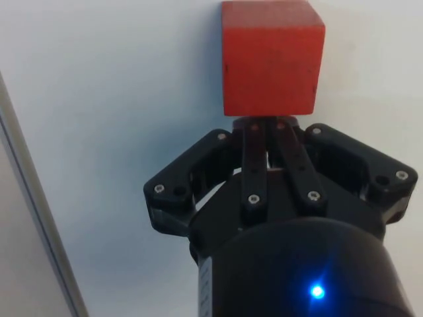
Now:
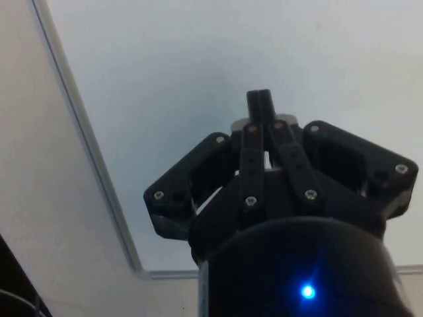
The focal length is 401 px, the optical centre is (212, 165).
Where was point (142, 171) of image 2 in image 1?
[98, 215]
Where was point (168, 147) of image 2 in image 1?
[136, 188]
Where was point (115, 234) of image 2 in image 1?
[57, 288]
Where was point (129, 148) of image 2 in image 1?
[82, 187]
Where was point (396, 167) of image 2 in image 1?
moved
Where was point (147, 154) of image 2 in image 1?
[106, 196]
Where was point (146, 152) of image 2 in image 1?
[105, 194]
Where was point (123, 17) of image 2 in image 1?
[84, 17]
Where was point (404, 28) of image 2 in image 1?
out of view
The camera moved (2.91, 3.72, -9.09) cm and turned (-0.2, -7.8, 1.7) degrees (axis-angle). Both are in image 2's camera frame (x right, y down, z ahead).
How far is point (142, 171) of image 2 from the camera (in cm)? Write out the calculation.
Match in image 1: (98, 215)
Lens distortion: small
Without the rotation = (98, 215) rotated by (0.2, 7.8, -1.7) degrees = (157, 215)
Shift in y = 215 - 171 = 44 px
Pixels from centre = 215 - 165 = 50 px
Depth = (focal length × move down - pixels from centre × move ahead) / shift = (401 × 3.72 - 50 × (-9.09)) / 44 = (1491.72 - (-454.5)) / 44 = 1946.22 / 44 = 44.2 cm
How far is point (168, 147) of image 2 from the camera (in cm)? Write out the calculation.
Match in image 1: (136, 188)
Lens distortion: small
Without the rotation = (136, 188) rotated by (0.2, 7.8, -1.7) degrees = (192, 188)
Shift in y = 188 - 147 = 41 px
Pixels from centre = 188 - 165 = 23 px
Depth = (focal length × move down - pixels from centre × move ahead) / shift = (401 × 3.72 - 23 × (-9.09)) / 41 = (1491.72 - (-209.07)) / 41 = 1700.79 / 41 = 41.5 cm
